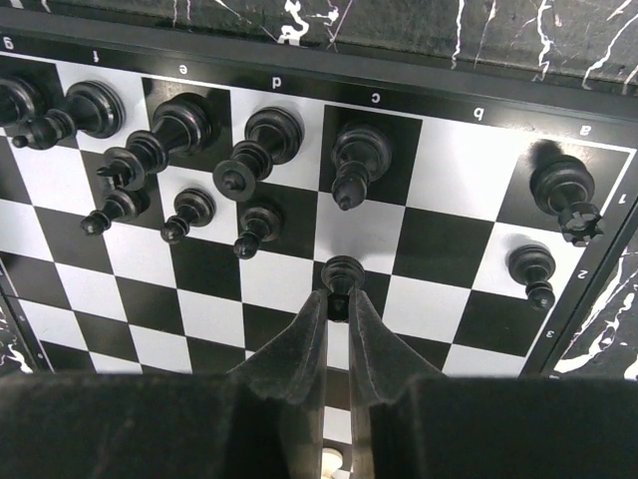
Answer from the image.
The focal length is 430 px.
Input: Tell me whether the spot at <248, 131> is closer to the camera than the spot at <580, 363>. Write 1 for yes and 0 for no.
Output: 1
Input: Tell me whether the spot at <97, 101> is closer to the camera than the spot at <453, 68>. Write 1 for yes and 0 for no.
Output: 0
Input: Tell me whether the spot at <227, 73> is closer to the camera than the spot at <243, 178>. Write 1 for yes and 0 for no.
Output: 0
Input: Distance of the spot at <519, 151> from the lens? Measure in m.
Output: 0.132 m
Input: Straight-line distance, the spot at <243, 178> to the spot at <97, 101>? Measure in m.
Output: 0.070 m
